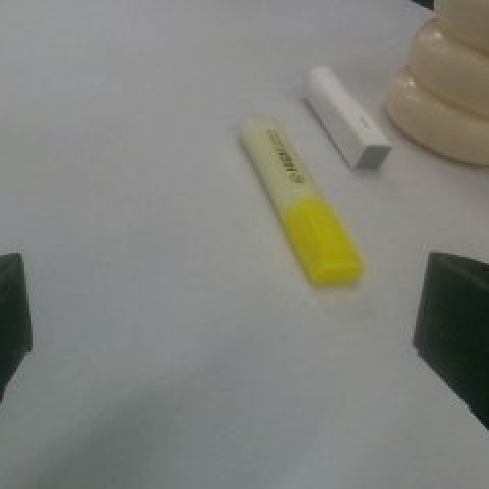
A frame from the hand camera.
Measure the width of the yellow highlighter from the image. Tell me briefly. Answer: Maybe 2.1 centimeters.
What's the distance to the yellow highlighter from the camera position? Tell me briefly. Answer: Close to 18.6 centimeters.
